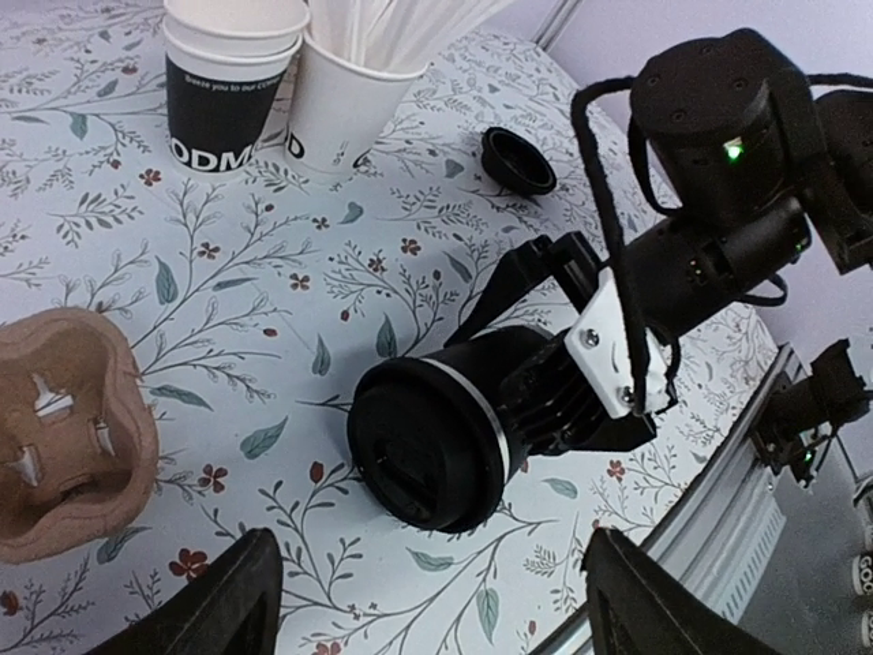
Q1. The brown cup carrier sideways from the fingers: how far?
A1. Best guess: 17.5 centimeters left.

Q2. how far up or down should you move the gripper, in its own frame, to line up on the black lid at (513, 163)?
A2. Around 3.7 centimeters up, I think.

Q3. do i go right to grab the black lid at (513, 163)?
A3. yes

